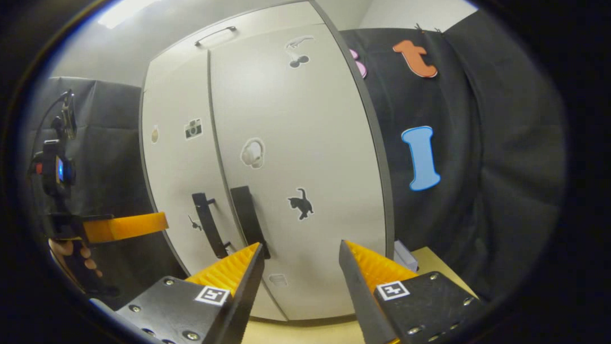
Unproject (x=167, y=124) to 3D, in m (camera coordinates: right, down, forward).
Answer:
(-0.302, -0.118, 0.301)

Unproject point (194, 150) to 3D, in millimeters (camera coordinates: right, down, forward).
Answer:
(-213, -47, 301)

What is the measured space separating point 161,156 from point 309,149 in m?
0.321

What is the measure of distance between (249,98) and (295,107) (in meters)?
0.086

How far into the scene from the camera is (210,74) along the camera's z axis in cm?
29.4

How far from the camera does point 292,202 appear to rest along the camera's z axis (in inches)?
11.88

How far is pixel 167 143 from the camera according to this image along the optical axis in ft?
0.994

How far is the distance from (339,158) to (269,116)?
143mm

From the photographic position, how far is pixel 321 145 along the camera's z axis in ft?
0.954

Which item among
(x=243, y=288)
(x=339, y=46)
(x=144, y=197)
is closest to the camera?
(x=243, y=288)

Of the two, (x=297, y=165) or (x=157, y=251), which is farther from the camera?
(x=157, y=251)

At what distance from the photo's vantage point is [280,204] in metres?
0.303

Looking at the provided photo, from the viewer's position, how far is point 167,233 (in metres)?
0.326

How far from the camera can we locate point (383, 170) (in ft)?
0.957

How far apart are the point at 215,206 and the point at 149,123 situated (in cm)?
29.4

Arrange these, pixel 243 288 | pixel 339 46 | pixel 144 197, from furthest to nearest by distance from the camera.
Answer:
pixel 144 197
pixel 339 46
pixel 243 288

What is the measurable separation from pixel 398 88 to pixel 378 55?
8.94 inches

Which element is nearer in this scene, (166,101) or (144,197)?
(166,101)

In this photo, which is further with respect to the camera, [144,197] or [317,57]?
[144,197]

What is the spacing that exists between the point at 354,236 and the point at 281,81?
344mm

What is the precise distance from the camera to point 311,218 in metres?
0.303

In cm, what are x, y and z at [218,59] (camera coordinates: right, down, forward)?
(-18.8, -28.2, 29.4)

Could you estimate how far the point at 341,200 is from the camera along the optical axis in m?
0.298
